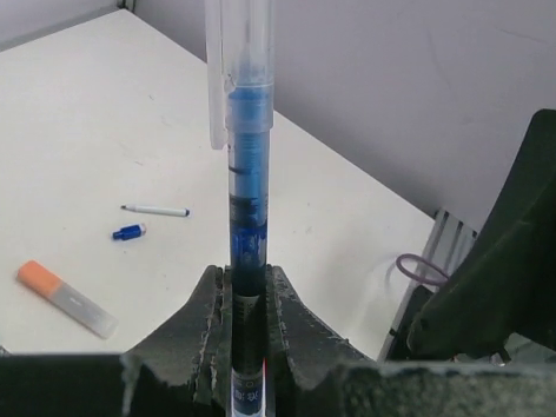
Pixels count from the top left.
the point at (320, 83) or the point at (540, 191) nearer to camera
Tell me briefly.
Should be the point at (540, 191).
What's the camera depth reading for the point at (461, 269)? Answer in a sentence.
That's 18.0 centimeters.
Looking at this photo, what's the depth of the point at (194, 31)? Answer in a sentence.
The camera is 88.4 centimeters from the point at (194, 31).
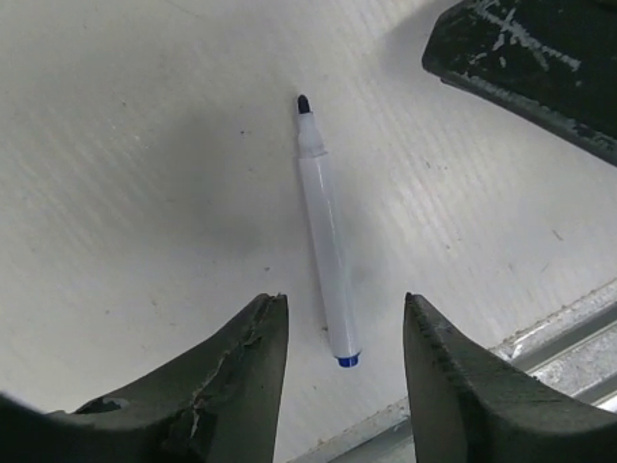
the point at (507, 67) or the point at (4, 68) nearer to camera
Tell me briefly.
Should be the point at (507, 67).
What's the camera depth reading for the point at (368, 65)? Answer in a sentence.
That's 15.3 centimeters.
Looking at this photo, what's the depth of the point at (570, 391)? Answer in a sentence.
The camera is 19.8 centimeters from the point at (570, 391).
